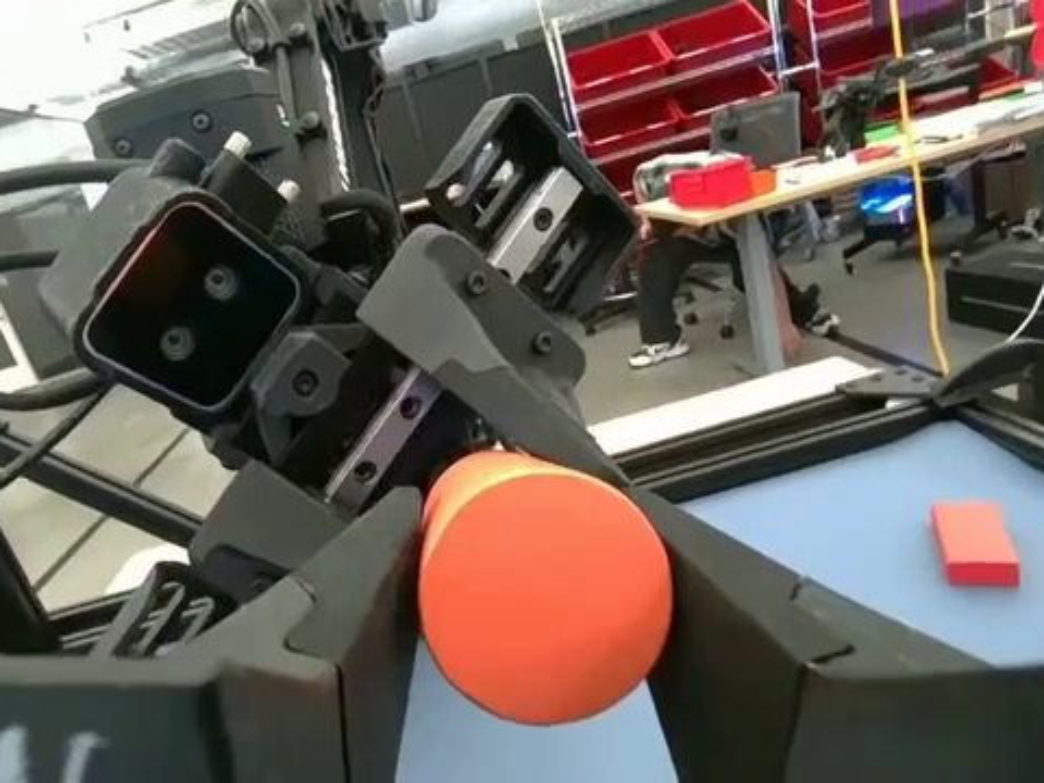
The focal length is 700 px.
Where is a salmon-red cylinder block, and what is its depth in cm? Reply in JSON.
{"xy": [544, 588], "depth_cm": 7.8}
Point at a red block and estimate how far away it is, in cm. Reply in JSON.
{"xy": [975, 544], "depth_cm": 36.2}
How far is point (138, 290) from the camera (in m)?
0.162
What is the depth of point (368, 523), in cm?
9.0
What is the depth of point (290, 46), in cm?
36.2
